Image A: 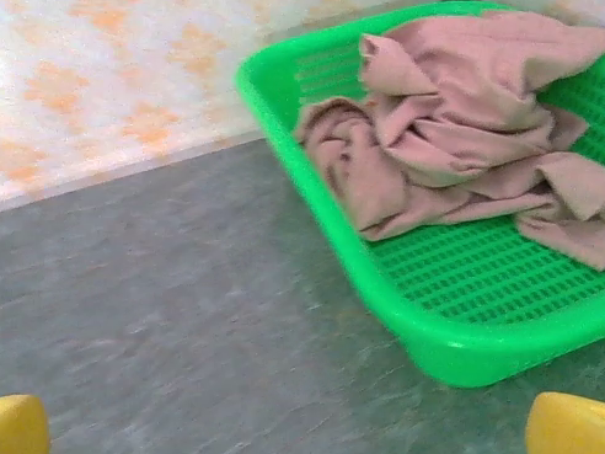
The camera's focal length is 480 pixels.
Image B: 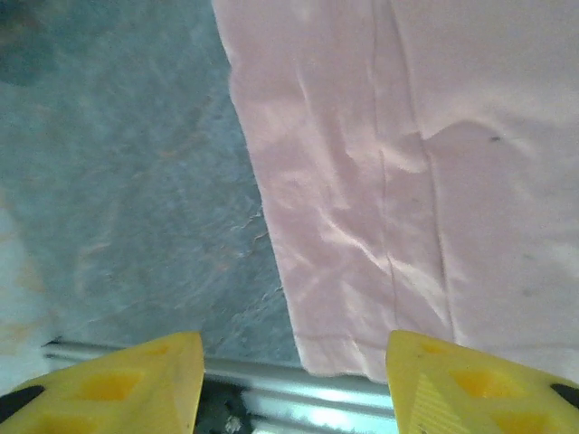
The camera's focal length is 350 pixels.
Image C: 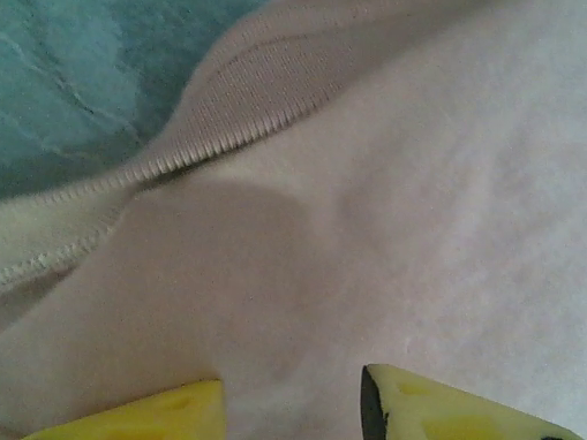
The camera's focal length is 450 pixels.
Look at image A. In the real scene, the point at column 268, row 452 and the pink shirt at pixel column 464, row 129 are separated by 9.9 in, point to point.
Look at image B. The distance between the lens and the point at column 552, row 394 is 2.4 in.
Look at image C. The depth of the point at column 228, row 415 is 3.6 in.
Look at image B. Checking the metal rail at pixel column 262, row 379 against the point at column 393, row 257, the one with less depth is the point at column 393, row 257.
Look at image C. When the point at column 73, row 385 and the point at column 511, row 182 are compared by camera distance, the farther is the point at column 511, row 182.
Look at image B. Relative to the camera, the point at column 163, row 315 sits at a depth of 13.9 in.
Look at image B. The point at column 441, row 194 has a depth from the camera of 7.3 in.
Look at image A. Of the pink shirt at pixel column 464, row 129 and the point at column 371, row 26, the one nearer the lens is the pink shirt at pixel column 464, row 129.
